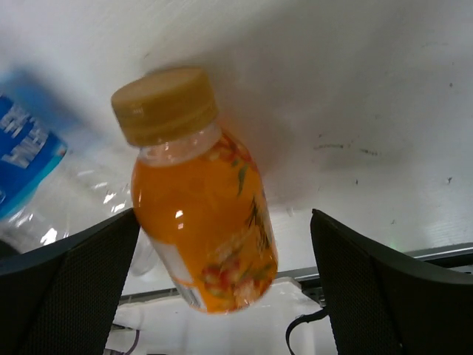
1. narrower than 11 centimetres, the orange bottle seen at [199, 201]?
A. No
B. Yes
B
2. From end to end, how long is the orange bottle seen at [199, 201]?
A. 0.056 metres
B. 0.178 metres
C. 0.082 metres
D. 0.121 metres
D
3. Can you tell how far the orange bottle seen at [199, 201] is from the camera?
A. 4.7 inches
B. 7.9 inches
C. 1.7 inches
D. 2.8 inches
A
